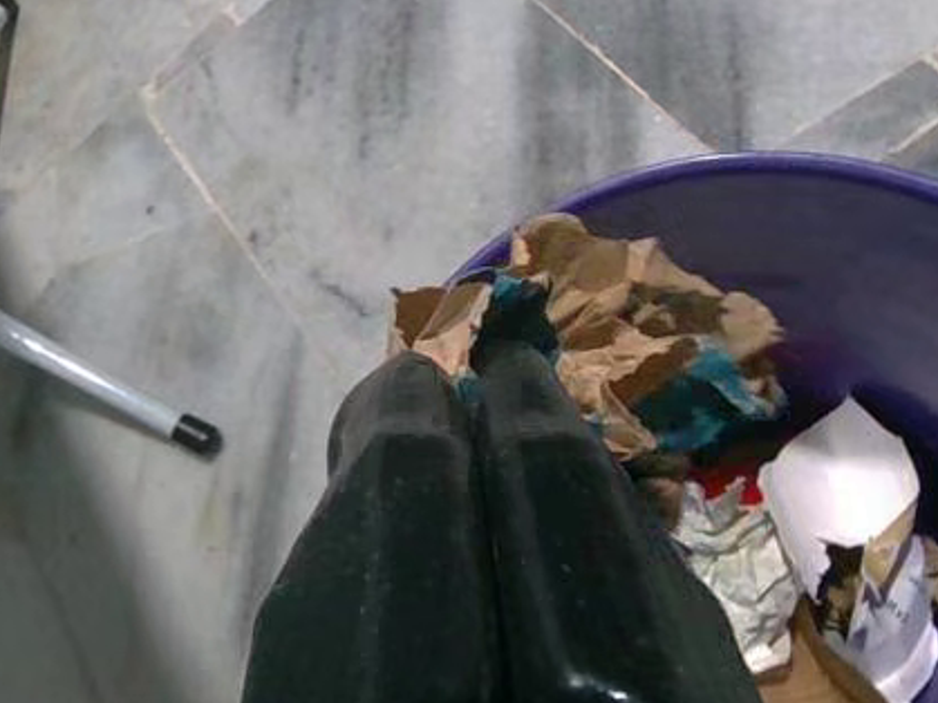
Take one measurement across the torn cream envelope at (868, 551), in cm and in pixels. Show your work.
Physical size ≈ 13.5 cm
Edges: (813, 426), (925, 680)
Apparent size = √((925 - 813)² + (680 - 426)²) = 278 px
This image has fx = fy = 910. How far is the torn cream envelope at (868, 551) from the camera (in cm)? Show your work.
Depth = focal length · physical size / apparent size = 910 · 13.5 / 278 = 44.2 cm
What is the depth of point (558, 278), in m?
0.116
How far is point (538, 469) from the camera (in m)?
0.070
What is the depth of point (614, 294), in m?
0.116
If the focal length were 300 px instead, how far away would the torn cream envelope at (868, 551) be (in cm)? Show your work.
Depth = focal length · physical size / apparent size = 300 · 13.5 / 278 = 14.6 cm
